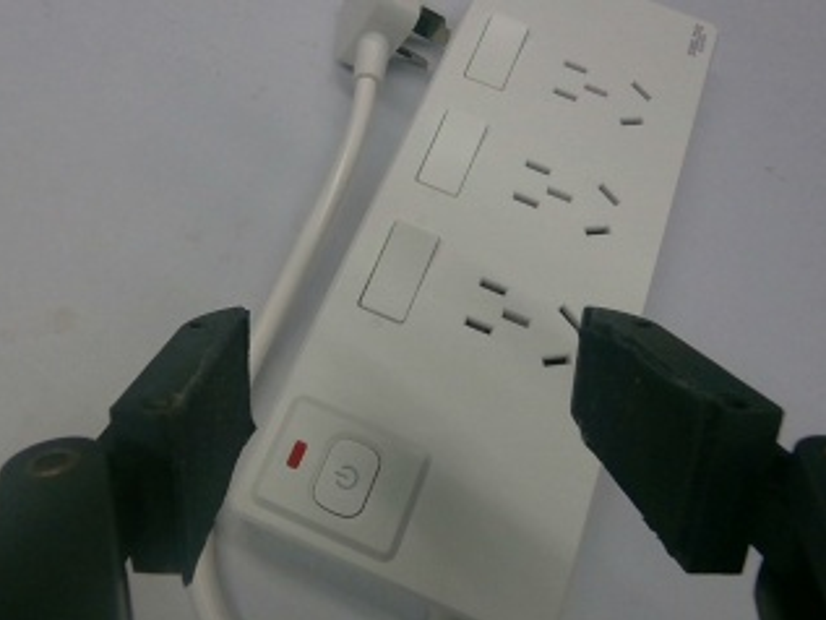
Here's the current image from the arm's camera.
Q1. check: width of the power button < 3 cm? Yes or no?
A1. yes

Q2. How much does the power button measure along its longest side in centimetres? Roughly is fine.
A2. 2 cm

Q3. For this image, determine the depth of the power button. In centimetres, please. Roughly is fine.
A3. 14 cm

Q4. Depth estimate for the white power strip, please. In centimetres, please. Roughly is fine.
A4. 14 cm

